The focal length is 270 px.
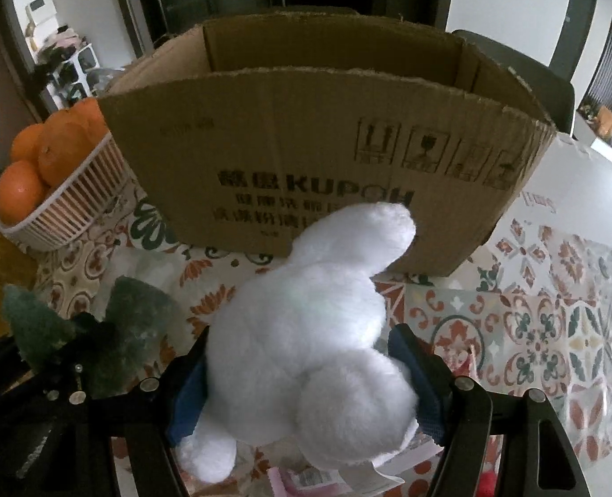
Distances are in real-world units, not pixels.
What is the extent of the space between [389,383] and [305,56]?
0.238 metres

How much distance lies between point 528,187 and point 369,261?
316mm

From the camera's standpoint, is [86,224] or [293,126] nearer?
[293,126]

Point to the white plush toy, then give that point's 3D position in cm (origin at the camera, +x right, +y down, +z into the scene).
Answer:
(314, 337), at (0.3, 2.7, 7.9)

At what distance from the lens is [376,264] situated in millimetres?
106

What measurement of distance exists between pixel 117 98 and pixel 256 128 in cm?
7.6

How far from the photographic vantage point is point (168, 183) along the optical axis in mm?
151

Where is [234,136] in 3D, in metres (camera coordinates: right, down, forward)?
(-0.032, -0.051, 0.114)

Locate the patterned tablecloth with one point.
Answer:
[546,306]

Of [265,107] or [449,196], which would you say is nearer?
[265,107]

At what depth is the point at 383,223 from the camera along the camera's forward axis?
104 mm

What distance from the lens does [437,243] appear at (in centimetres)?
15.9

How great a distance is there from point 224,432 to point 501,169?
0.162m

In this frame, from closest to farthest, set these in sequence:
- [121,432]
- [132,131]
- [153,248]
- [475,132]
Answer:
[121,432] < [475,132] < [132,131] < [153,248]

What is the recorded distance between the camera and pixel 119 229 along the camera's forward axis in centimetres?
24.4

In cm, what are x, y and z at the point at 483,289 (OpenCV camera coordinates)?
(15.3, 3.4, 19.8)

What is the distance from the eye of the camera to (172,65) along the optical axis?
152 millimetres

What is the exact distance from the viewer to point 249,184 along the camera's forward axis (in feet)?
0.467

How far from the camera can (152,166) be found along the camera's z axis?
0.138 m
